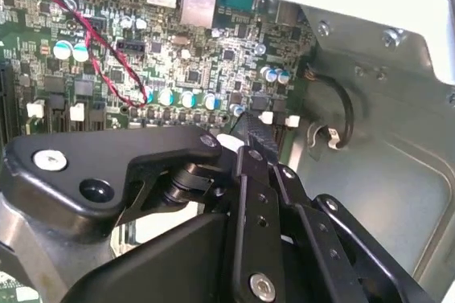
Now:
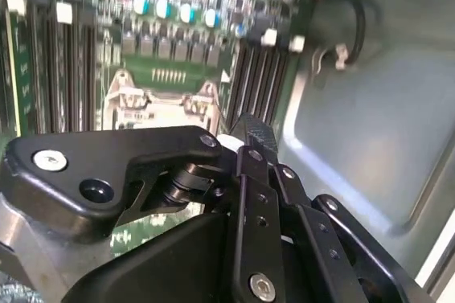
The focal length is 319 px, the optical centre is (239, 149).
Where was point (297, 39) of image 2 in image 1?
[292, 118]
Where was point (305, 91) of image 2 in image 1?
[302, 157]
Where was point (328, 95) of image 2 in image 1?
[322, 169]
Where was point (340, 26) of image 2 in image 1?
[332, 108]
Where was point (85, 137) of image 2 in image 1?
on the gripper
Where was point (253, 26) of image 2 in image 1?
[251, 105]
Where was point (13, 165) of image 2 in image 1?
on the gripper
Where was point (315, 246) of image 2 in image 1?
on the gripper
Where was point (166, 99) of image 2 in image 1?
hidden
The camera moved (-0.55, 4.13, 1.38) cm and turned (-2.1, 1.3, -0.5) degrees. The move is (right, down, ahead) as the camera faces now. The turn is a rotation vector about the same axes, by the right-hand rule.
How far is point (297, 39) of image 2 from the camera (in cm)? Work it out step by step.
In image 1: (292, 118)
Lens distortion: small
Corrected for the turn = (292, 118) rotated by (2.1, -1.3, 0.5) degrees = (285, 107)
Disparity in y = 107 - 39 = 68 px
Pixels from centre = 107 - 149 = -42 px
Depth = (focal length * move down - pixels from centre * move ahead) / disparity = (319 * 4.13 - (-42) * 1.38) / 68 = (1317.47 - (-57.96)) / 68 = 1375.43 / 68 = 20.2 cm
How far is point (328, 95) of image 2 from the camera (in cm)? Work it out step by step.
In image 1: (322, 169)
Lens distortion: small
Corrected for the turn = (322, 169) rotated by (2.1, -1.3, 0.5) degrees = (314, 158)
Disparity in y = 158 - 95 = 63 px
Pixels from centre = 158 - 149 = 9 px
Depth = (focal length * move down - pixels from centre * move ahead) / disparity = (319 * 4.13 - 9 * 1.38) / 63 = (1317.47 - 12.42) / 63 = 1305.05 / 63 = 20.7 cm
